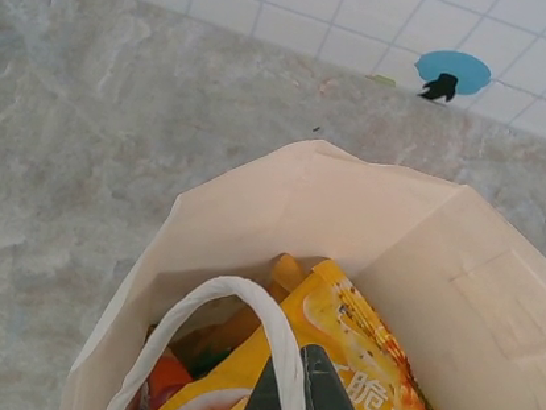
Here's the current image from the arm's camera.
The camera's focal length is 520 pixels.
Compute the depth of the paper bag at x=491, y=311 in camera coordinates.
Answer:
23.5 cm
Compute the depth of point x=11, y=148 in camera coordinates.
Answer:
43.0 cm
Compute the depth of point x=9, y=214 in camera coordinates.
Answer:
40.5 cm
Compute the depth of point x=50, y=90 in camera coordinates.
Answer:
46.6 cm
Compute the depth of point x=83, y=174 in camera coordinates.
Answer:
43.7 cm
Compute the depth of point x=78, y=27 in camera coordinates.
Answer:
50.7 cm
